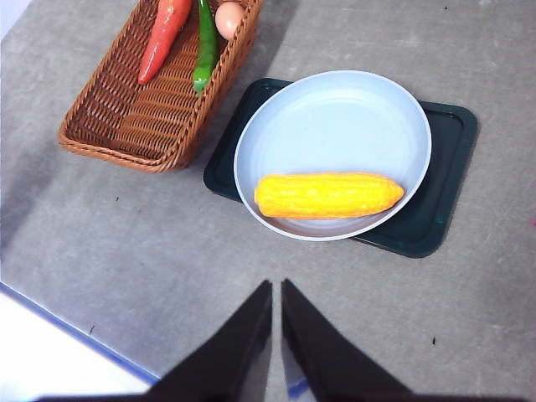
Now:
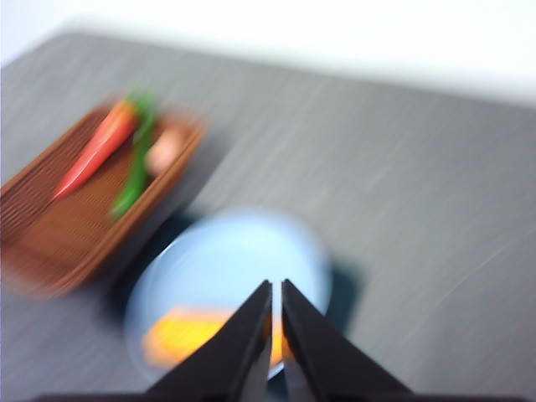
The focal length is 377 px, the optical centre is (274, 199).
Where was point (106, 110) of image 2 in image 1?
out of view
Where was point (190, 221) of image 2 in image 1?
[274, 82]
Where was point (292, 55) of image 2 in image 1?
out of view
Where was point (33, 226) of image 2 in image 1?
[130, 112]
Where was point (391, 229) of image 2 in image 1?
[518, 50]
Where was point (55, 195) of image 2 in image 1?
[141, 78]
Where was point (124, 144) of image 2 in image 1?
[192, 11]
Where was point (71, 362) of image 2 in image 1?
[192, 226]
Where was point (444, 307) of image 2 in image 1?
out of view
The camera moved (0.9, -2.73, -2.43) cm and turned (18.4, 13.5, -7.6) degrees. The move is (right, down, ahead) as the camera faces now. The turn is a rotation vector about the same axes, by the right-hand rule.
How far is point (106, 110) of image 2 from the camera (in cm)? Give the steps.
Same point in image 1: out of view, so can't triangulate
Estimated depth: about 57.5 cm
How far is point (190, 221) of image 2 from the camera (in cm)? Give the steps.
Same point in image 1: (274, 82)
Lens distortion: small
Without the rotation = (274, 82) rotated by (-18.4, -13.5, 7.6) degrees = (192, 201)
Disparity in y = 201 - 221 = -20 px
Pixels from centre = 201 - 199 = 2 px
Depth = (focal length * move down - pixels from centre * move ahead) / disparity = (377 * (-2.73) - 2 * (-2.43)) / (-20) = (-1029.21 - (-4.86)) / (-20) = -1024.35 / (-20) = 51.2 cm
